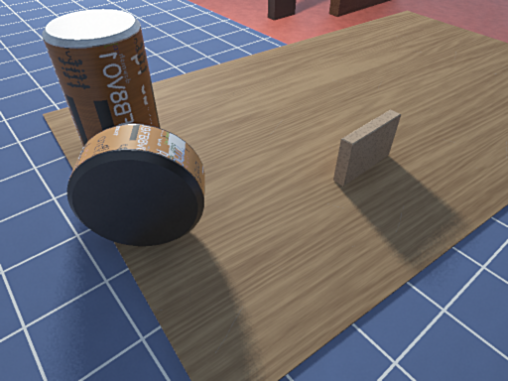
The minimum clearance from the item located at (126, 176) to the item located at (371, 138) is 4.4 in.
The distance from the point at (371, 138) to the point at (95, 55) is 8.7 in.
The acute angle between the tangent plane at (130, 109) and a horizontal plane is 90°.
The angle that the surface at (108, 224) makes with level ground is 90°.
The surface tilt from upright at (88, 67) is 0°.
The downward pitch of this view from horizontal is 42°.
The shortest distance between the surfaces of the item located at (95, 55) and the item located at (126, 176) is 2.7 in.
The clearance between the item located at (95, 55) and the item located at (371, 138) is 6.6 in.
